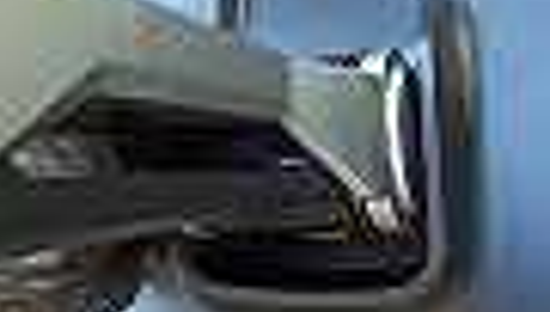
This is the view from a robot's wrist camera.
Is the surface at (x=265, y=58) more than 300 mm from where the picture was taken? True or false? False.
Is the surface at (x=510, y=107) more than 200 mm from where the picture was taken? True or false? True.
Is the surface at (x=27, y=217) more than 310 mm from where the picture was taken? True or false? False.
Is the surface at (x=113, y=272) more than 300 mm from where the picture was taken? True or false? True.
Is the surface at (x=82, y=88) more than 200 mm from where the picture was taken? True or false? False.
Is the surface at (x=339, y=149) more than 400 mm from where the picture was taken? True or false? False.
